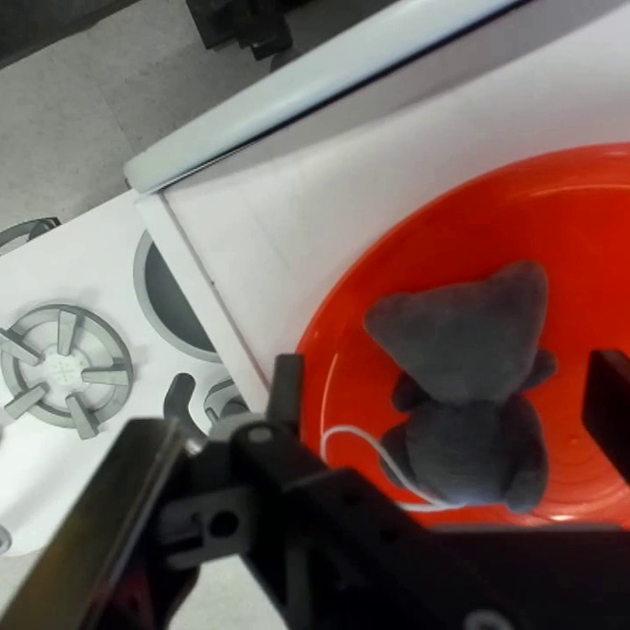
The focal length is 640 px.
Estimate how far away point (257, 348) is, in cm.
21.0
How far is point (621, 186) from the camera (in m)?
0.171
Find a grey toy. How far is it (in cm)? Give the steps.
Pixel: (455, 331)
Edges: (453, 285), (483, 504)
Span in the image = √((483 − 453)² + (504 − 285)²) = 221 px
Physical span ≈ 5.6 cm
Distance from the camera = focal length × physical span ÷ span in the image = 640 × 5.6 ÷ 221 = 16.2 cm
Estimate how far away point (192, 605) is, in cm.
127.9
